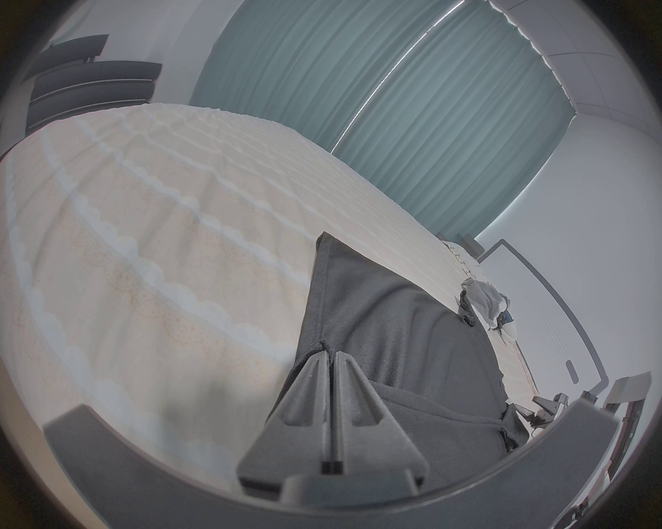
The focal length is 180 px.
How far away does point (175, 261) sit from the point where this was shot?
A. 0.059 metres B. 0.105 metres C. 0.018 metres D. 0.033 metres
B
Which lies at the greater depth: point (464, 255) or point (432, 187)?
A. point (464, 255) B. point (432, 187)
B
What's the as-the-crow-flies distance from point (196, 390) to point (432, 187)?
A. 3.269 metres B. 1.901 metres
B
